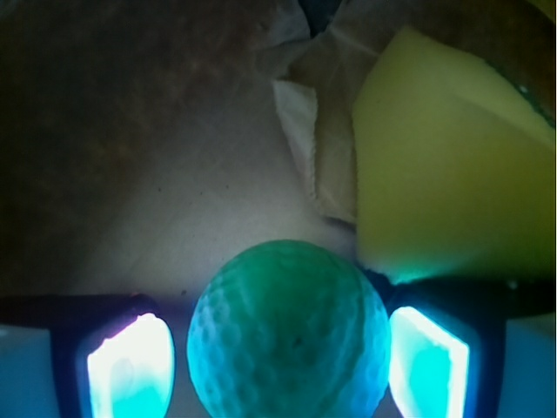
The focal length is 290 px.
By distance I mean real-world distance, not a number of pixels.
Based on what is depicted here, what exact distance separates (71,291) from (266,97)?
7.7cm

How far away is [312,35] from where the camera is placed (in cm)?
8.3

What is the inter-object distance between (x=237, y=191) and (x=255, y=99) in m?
0.028

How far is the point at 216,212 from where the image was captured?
0.277 feet

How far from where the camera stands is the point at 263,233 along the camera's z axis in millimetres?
84

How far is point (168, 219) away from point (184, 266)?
0.015m

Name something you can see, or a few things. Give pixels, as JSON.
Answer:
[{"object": "green ball", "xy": [287, 335]}, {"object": "yellow sponge", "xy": [445, 166]}]

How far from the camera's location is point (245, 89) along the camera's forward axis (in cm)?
8.4

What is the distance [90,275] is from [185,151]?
44 mm

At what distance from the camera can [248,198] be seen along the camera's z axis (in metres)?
0.084

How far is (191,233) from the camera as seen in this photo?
8.4cm

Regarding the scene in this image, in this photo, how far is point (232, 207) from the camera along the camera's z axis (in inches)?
3.32

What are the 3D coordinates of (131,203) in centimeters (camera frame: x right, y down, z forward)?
(-3.8, -0.3, 8.1)

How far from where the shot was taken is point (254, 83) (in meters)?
0.084

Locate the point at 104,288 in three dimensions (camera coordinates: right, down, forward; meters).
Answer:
(-0.045, 0.021, 0.078)
